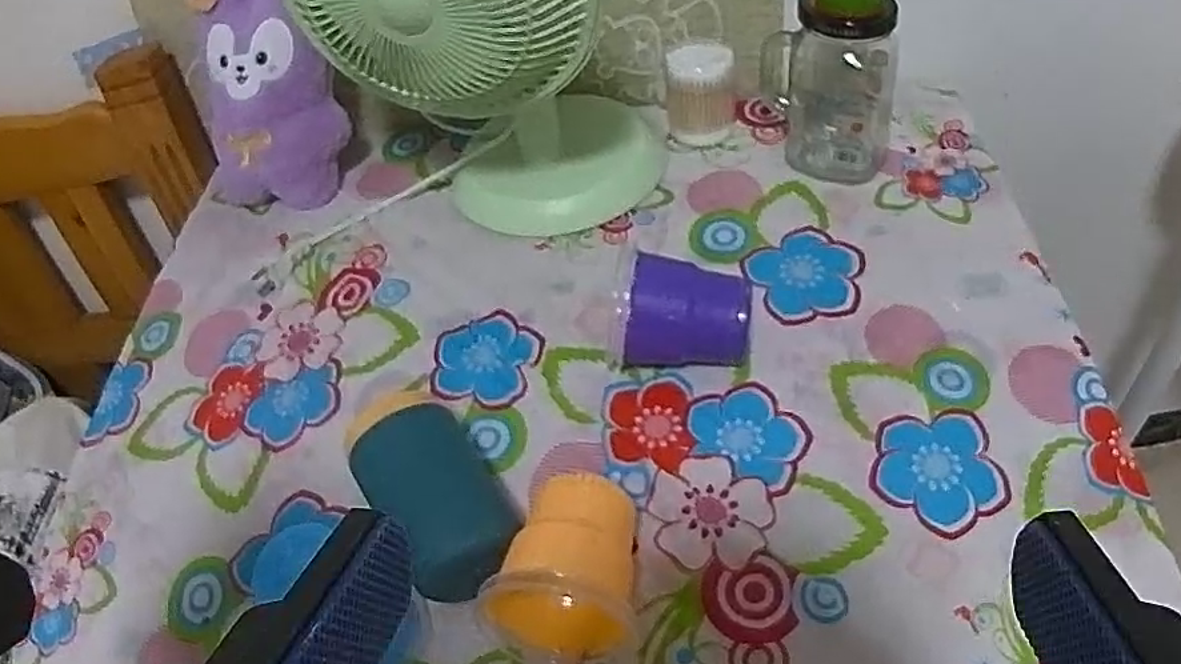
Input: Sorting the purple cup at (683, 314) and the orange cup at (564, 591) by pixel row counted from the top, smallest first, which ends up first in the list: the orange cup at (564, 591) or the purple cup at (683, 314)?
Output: the purple cup
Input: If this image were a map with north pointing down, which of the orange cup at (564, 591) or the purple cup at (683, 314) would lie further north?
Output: the orange cup
